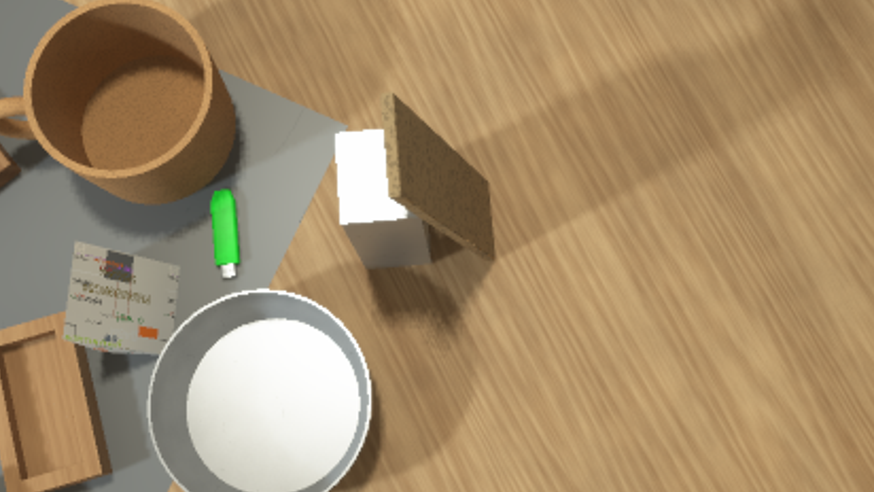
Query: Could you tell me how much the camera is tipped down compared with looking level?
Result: 80 degrees
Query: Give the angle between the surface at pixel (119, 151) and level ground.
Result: 0 degrees
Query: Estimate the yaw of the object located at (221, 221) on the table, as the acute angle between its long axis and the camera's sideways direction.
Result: 84 degrees
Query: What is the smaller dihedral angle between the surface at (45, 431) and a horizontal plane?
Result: 0 degrees
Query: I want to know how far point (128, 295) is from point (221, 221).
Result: 6.6 cm
